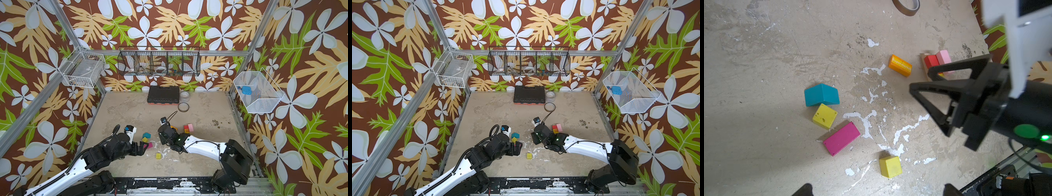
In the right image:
[INFO] end effector approach distance the magenta block @ (x=841, y=138): 13.2 cm
[INFO] jaw tip to the teal roof block @ (x=821, y=95) distance: 18.0 cm
[INFO] the yellow-green cube @ (x=824, y=115) forward separation from the gripper tips along the approach axis: 13.3 cm
